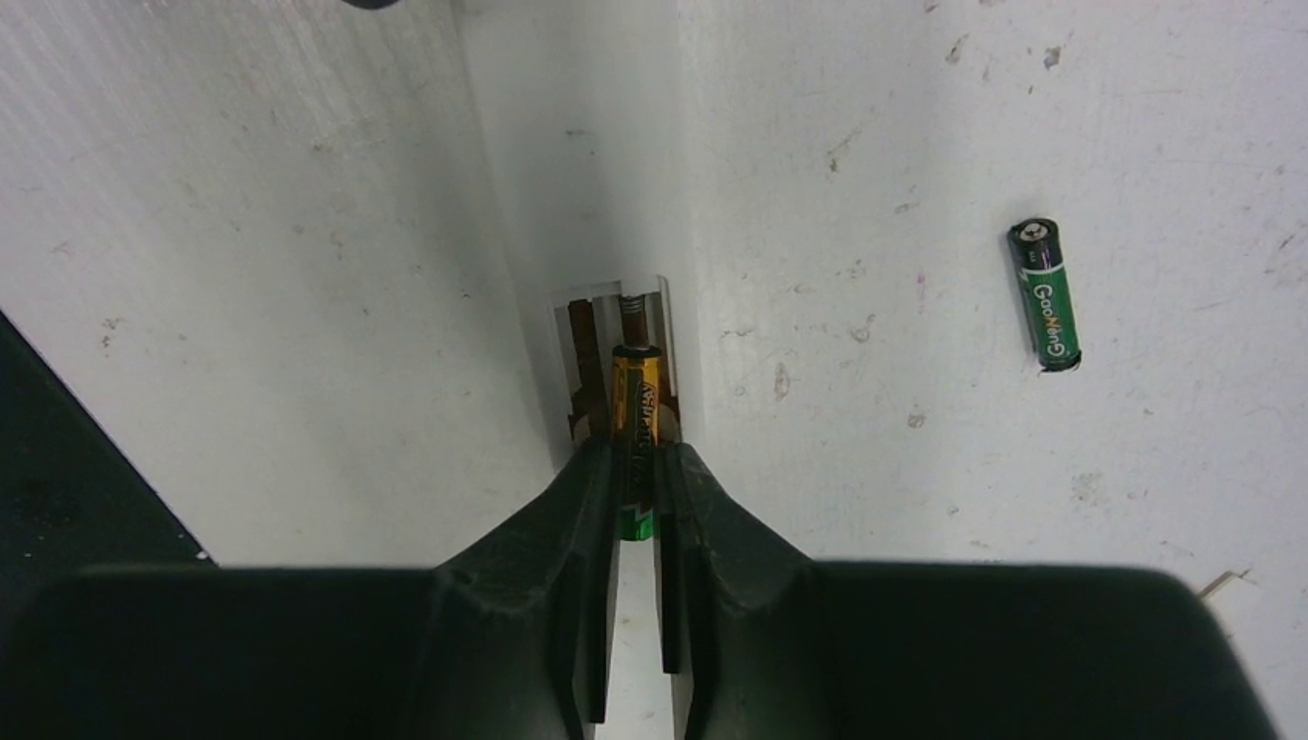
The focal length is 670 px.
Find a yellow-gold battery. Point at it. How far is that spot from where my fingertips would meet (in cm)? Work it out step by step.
Where the fingertips would meet: at (635, 451), depth ~ 14.9 cm
Yellow-gold battery: at (637, 361), depth ~ 13.4 cm
Forward = object depth - fingertip depth = 13.4 - 14.9 = -1.5 cm
Right of the fingertips ~ 0.1 cm
Down from the fingertips ~ -2.0 cm
Total distance = sqrt(forward**2 + right**2 + down**2) = sqrt((-1.5)**2 + 0.1**2 + (-2.0)**2) = 2.5 cm
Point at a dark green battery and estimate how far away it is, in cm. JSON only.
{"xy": [1032, 238], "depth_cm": 15.5}
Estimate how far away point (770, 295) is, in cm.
15.9
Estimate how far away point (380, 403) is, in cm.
15.8
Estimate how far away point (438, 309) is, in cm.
14.8
